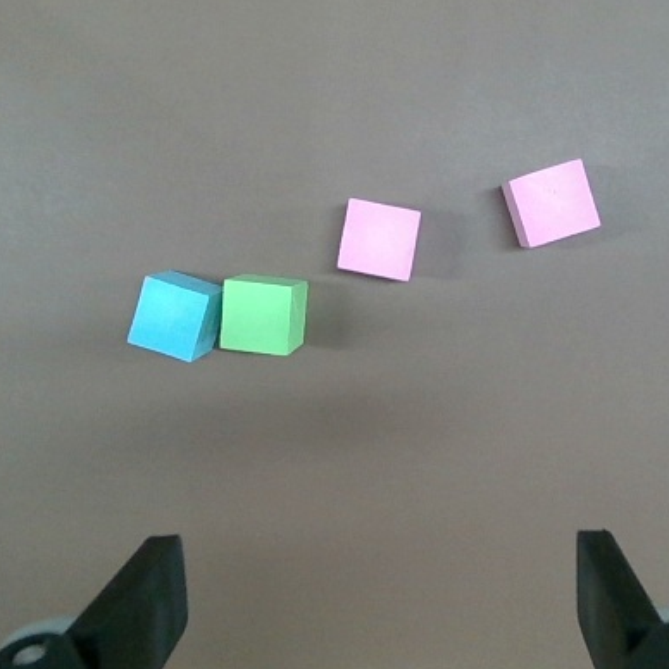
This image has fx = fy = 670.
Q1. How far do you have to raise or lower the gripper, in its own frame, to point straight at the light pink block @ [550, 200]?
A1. up: 0.095 m

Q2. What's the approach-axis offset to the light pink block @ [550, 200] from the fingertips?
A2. roughly 0.405 m

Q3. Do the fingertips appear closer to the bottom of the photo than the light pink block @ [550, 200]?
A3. yes

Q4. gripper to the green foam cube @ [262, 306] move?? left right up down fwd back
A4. left: 0.123 m, up: 0.008 m and forward: 0.405 m

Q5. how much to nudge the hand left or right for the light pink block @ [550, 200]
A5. right: 0.118 m

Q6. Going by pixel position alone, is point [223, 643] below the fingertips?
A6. yes

